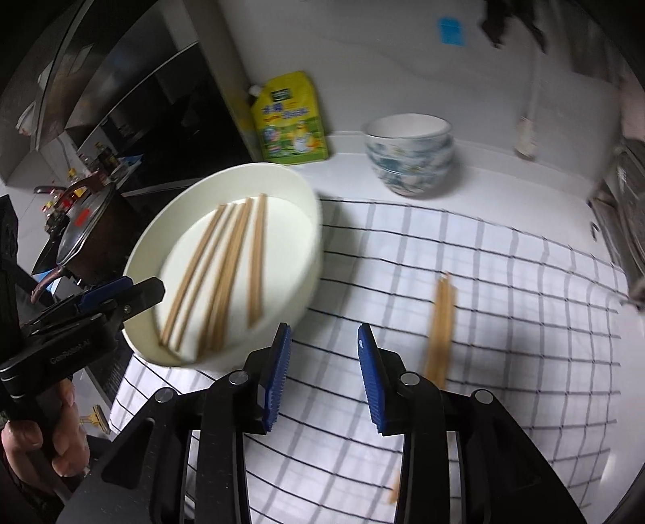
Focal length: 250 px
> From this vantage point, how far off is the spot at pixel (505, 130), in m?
0.265 meters.
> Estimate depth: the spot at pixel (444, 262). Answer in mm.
263 millimeters.
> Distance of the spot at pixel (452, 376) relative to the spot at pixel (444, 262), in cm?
12.9 centimeters.
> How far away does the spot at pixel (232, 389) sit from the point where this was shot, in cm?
7.1 centimeters.
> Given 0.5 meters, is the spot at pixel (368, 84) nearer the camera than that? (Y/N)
Y.
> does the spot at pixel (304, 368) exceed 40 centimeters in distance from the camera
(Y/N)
N.
